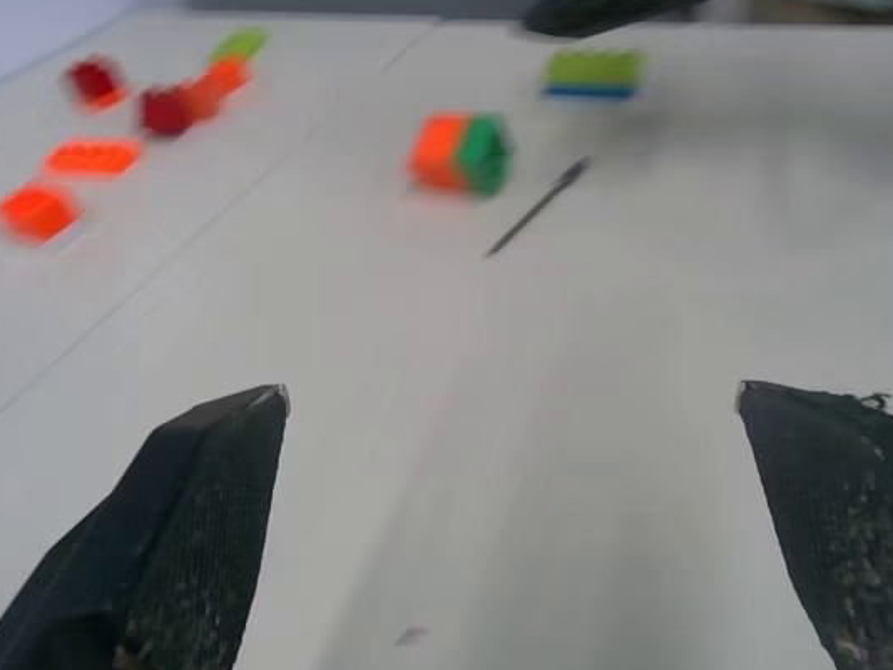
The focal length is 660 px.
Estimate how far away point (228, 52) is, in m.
0.61
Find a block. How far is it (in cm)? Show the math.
Pixel: (34, 213)
Opposite edges: (8, 231), (66, 192)
Size in the image = sqrt((66 - 8)^2 + (231 - 192)^2) = 70 px
Actual size: about 4.1 cm
Distance = focal length * actual size / size in the image = 660 * 4.1 / 70 = 38.7 cm
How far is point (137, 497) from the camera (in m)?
0.07
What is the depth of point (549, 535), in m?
0.22
